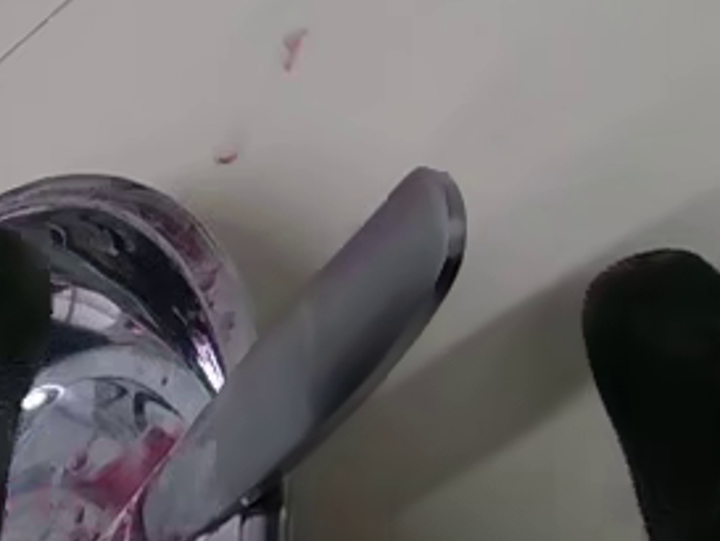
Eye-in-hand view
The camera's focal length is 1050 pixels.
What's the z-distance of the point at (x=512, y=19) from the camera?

5.8 inches

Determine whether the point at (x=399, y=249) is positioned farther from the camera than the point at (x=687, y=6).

no

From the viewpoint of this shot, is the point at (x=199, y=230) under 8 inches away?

yes

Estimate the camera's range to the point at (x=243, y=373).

3.9 inches

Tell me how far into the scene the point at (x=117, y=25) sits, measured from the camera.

9.0 inches

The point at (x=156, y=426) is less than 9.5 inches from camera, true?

yes

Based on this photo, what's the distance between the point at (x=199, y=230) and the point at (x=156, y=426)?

1.1 inches

